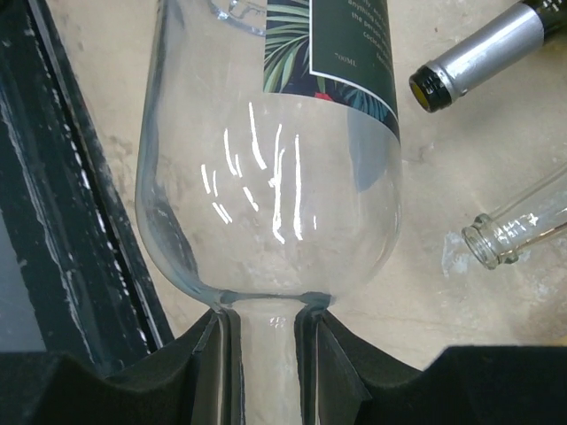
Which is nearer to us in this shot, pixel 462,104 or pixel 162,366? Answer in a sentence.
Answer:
Pretty sure it's pixel 162,366.
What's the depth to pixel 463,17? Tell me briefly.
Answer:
27.7 cm.
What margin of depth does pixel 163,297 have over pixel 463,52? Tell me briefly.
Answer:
12.5 cm more distance.
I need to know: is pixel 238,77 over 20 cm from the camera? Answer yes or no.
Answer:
No
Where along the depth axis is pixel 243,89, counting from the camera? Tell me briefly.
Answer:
About 10.4 cm.
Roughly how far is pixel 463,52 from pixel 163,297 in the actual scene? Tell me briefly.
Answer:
Approximately 29.9 cm.
